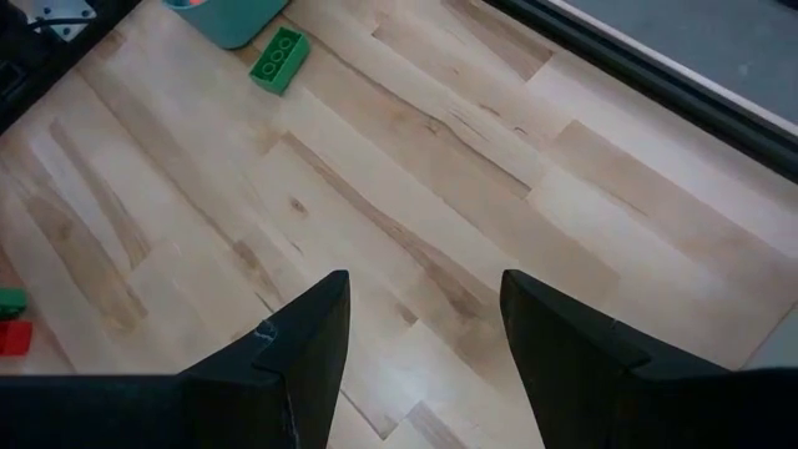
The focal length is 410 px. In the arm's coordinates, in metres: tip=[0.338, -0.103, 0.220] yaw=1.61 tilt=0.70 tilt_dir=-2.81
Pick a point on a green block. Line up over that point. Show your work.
Green block: pixel (278, 64)
Going straight down, the gripper lands at: (478, 329)
Offset right in the image ≈ -0.183 m
Offset up in the image ≈ 0.260 m
Image right, in the arm's axes = (cos(yaw), sin(yaw)) = (cos(1.61), sin(1.61)) = (-0.039, 0.999)
Image up, in the arm's axes = (-sin(yaw), cos(yaw)) = (-0.999, -0.039)
Move = offset right × image right + offset up × image up = -0.183 × (-0.039, 0.999) + 0.260 × (-0.999, -0.039) = (-0.253, -0.193) m
Goal = tip + move = (0.338, -0.103) + (-0.253, -0.193) = (0.085, -0.296) m
Distance to move = √((-0.253)² + (-0.193)²) = 0.318 m
Lined up already (within 0.02 m)? 0.318 ≥ 0.02, so no
